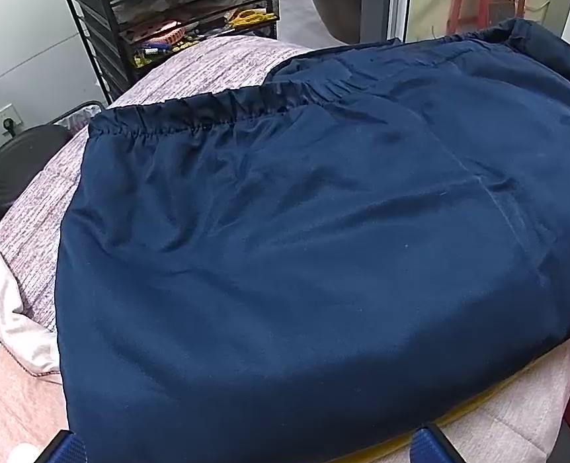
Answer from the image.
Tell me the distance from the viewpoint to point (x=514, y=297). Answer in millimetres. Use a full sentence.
Relative to the camera, point (x=514, y=297) sits at a depth of 204 millimetres.
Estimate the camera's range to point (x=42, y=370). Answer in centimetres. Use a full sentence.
In this image, the depth of point (x=42, y=370) is roughly 33.1 centimetres.
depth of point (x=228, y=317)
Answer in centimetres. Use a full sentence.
Point (x=228, y=317) sits 20.6 centimetres from the camera.
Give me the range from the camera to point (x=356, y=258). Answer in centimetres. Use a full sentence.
The distance from the camera to point (x=356, y=258) is 21.8 centimetres.
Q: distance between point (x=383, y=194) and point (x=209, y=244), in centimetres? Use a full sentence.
The direct distance between point (x=383, y=194) and point (x=209, y=244) works out to 11.0 centimetres.
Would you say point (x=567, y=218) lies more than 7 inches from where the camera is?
yep
